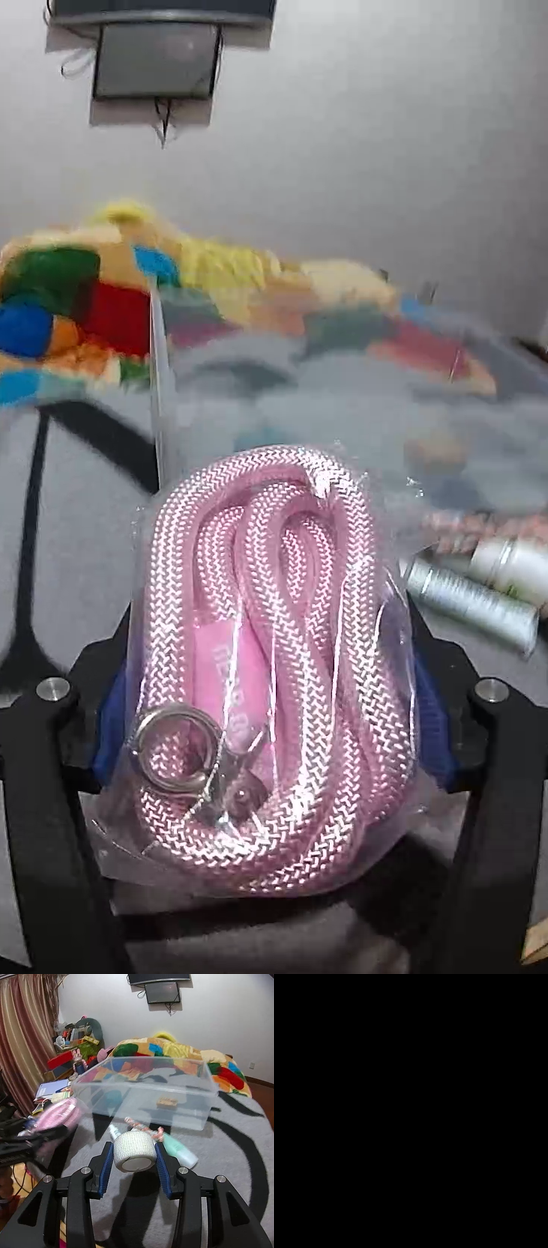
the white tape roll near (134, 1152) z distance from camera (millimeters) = 95
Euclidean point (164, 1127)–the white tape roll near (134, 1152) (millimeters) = 129
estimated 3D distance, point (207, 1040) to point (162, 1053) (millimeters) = 1058
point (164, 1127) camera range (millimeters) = 215
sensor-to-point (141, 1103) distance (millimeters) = 209
